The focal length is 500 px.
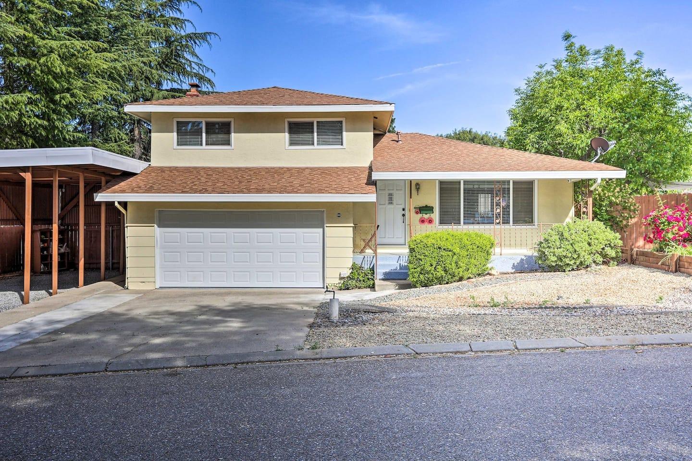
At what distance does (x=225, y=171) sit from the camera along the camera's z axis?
13.8 metres

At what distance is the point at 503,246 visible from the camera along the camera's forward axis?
14.8 meters

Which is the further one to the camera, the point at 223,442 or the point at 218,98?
the point at 218,98

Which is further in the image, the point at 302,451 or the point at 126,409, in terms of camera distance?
the point at 126,409

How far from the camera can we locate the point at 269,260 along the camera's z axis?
13.0 m

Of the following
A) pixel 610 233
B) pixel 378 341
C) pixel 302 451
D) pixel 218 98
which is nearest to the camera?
pixel 302 451

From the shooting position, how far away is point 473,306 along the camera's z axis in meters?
9.15

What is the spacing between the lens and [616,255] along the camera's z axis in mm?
12500

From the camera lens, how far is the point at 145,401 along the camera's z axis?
4.61m

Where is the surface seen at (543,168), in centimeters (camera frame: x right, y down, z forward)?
(537, -169, 1346)

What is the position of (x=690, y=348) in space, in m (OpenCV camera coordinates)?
(4.21, 1.44, 6.04)

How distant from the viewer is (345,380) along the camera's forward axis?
5133 mm

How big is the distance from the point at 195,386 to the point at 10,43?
61.8ft

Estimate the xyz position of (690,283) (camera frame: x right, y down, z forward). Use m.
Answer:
(6.90, 1.06, 9.91)

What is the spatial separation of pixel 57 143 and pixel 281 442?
21.0 metres

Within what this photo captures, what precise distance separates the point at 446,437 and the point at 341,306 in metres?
5.85

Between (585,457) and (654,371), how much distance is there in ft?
7.92

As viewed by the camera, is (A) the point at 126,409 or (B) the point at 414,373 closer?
(A) the point at 126,409

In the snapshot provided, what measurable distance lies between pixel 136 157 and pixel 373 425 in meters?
24.9

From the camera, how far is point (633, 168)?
742 inches

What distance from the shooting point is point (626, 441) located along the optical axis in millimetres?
3531

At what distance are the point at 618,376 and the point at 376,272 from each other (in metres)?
8.21

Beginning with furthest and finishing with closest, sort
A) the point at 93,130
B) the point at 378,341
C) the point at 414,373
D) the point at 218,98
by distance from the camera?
the point at 93,130, the point at 218,98, the point at 378,341, the point at 414,373
